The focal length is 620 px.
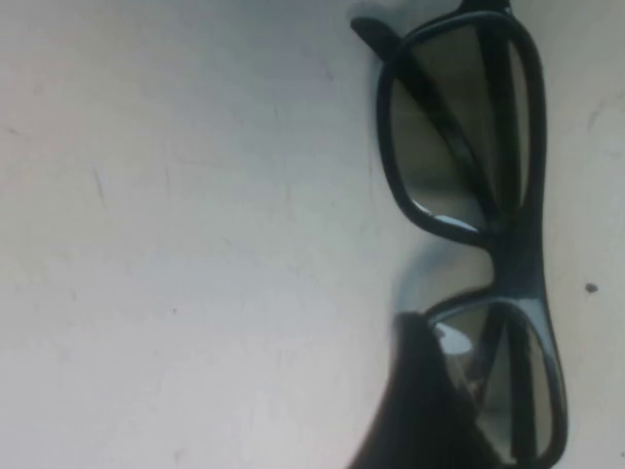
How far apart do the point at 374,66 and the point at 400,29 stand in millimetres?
13

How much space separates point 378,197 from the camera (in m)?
0.20

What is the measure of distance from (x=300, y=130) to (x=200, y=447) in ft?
0.36

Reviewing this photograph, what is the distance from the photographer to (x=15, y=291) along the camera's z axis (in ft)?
0.64

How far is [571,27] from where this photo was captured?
7.58 inches

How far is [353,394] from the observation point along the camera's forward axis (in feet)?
0.70

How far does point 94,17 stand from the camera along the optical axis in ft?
0.60

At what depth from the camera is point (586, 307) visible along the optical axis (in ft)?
0.69

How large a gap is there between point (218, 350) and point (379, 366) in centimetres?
5.4

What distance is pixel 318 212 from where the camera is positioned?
199 mm

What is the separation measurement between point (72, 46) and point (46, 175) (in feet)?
0.13

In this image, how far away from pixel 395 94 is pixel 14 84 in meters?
0.11

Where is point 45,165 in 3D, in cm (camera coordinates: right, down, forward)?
(-8.0, -2.1, 18.8)

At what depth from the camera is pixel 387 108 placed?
193mm

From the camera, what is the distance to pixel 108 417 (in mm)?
204

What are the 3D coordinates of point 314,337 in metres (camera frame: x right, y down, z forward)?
(0.001, 0.034, 0.207)

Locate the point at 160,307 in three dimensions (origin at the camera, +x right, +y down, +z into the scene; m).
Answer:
(-0.049, 0.023, 0.199)
